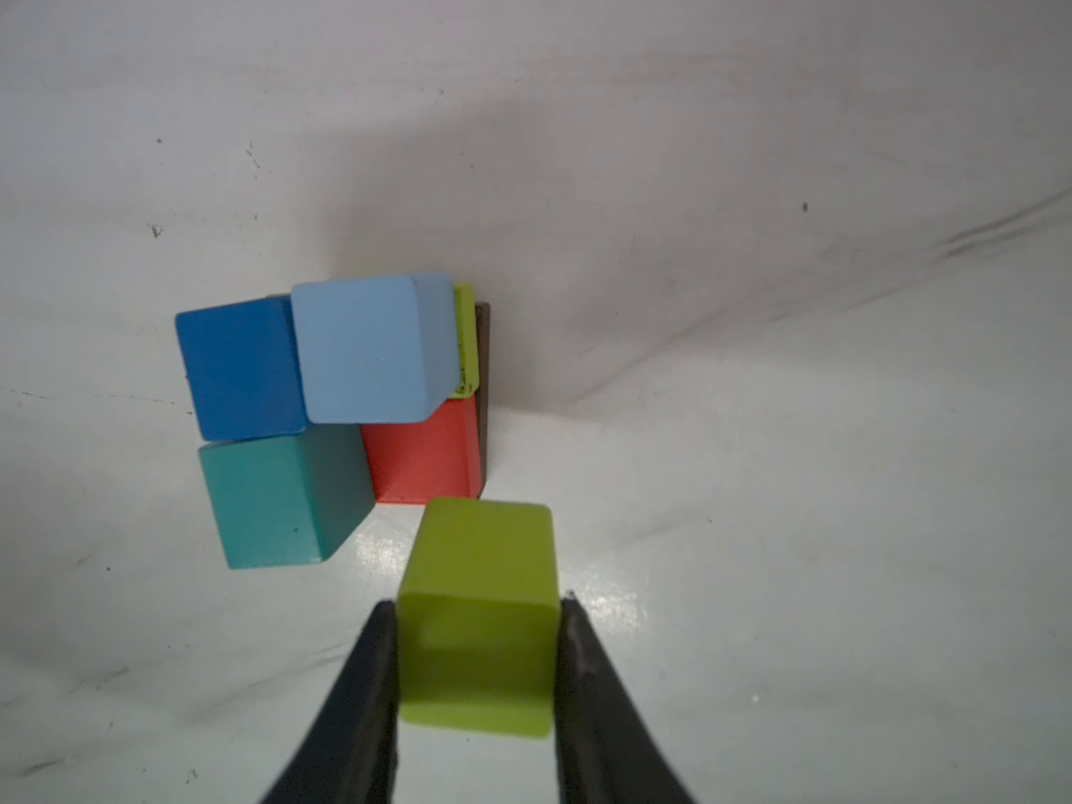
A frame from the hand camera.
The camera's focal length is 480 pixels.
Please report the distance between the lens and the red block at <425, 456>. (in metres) 0.136 metres
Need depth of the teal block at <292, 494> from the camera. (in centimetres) 11.3 centimetres
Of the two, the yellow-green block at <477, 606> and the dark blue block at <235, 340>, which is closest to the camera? the yellow-green block
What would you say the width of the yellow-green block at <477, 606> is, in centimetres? 2.9 centimetres
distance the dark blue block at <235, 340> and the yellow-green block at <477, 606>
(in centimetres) 7.5 centimetres
